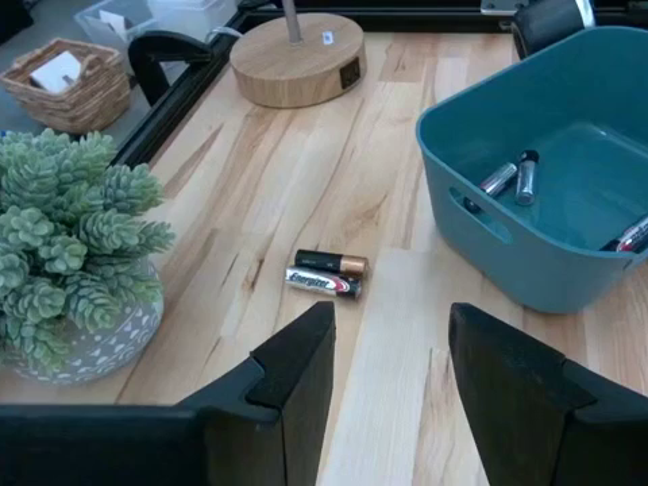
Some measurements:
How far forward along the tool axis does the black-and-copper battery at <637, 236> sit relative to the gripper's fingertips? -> 16.3 centimetres.
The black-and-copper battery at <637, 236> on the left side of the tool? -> No.
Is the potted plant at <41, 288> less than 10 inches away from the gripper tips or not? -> Yes.
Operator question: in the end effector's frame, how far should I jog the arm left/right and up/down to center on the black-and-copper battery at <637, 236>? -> Right 16.7 centimetres and down 3.2 centimetres.
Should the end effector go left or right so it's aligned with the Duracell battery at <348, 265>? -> Left.
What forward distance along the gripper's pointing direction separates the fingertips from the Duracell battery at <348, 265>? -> 16.6 centimetres.
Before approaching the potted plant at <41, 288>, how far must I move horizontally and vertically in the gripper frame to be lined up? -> Left 14.1 centimetres and down 2.2 centimetres.
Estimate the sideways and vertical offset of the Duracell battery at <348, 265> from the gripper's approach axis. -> Left 1.5 centimetres and down 5.3 centimetres.
